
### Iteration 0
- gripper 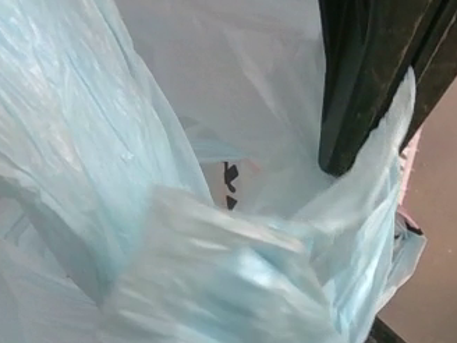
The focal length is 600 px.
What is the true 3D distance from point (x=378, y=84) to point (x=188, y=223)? 6.7 centimeters
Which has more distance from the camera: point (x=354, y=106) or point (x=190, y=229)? point (x=354, y=106)

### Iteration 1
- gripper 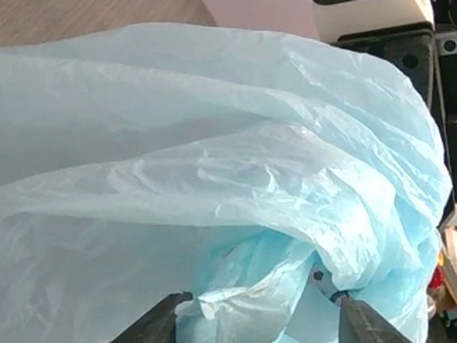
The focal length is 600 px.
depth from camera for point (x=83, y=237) 17.4 centimeters
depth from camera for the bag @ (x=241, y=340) 13.4 centimeters
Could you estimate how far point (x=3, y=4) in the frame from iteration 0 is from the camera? 12.6 centimeters
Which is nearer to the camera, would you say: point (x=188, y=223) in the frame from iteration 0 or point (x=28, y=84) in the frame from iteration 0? point (x=188, y=223) in the frame from iteration 0
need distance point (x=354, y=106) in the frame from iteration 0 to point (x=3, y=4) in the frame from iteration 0 7.4 centimeters
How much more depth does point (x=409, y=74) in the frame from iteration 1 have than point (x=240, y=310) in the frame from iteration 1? 15.5 centimeters
